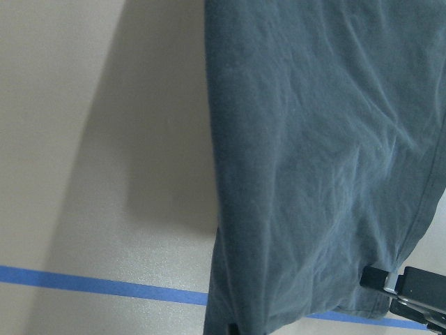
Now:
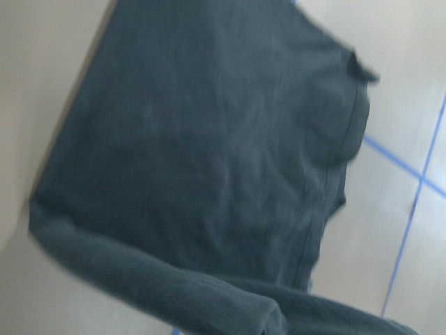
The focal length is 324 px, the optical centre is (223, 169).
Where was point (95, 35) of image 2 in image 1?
out of view
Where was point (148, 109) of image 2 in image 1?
out of view
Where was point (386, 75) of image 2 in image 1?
out of view
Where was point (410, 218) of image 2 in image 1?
out of view
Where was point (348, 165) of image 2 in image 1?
out of view
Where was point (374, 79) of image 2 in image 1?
out of view
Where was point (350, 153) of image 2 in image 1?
out of view
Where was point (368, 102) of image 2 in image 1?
out of view
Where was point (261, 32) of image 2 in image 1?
out of view
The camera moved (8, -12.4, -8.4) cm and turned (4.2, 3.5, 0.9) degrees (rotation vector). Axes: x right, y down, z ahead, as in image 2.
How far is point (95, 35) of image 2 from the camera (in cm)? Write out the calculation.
Same point in image 1: out of view, so can't triangulate
Depth ~ 28.8 cm
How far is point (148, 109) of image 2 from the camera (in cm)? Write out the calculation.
Same point in image 1: out of view, so can't triangulate
Depth ~ 31.5 cm
